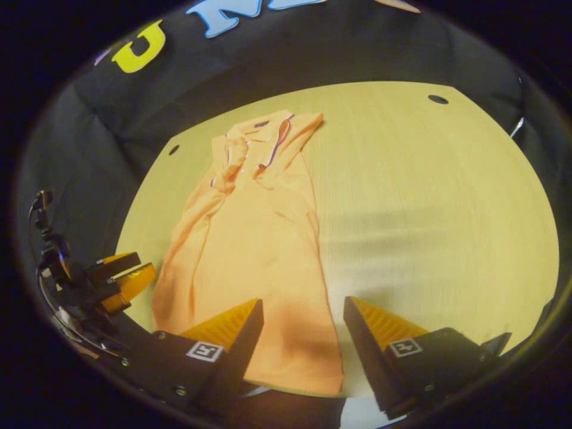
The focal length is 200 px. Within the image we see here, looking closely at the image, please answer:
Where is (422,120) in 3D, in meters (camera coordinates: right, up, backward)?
(0.262, 0.216, -0.259)

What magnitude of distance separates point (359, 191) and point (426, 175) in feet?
0.337

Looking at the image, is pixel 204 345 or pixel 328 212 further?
pixel 328 212

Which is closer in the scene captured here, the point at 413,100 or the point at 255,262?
the point at 255,262

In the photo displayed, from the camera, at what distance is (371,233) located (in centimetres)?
19.9

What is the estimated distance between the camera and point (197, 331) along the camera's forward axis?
3.37 inches

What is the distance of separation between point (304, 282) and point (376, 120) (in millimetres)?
347

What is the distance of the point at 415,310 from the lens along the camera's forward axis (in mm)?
136

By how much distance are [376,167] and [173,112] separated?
0.831m

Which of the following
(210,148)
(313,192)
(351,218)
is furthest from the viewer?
(210,148)

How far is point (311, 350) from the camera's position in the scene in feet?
0.503

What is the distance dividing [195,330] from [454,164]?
14.24 inches

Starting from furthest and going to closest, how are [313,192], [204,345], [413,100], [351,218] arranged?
[413,100]
[313,192]
[351,218]
[204,345]

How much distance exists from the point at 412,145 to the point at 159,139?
1062mm

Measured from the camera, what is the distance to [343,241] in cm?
20.9

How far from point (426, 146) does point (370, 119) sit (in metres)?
0.136

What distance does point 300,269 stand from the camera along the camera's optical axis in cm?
20.5

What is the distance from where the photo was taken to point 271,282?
0.210 m

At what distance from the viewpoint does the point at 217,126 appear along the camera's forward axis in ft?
1.853

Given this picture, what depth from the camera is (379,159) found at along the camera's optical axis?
249mm

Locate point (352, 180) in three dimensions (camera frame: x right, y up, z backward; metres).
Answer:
(0.090, 0.053, -0.247)

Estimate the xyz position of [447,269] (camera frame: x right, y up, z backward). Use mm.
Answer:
(170, -66, -141)

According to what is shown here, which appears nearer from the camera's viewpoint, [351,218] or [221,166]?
[351,218]
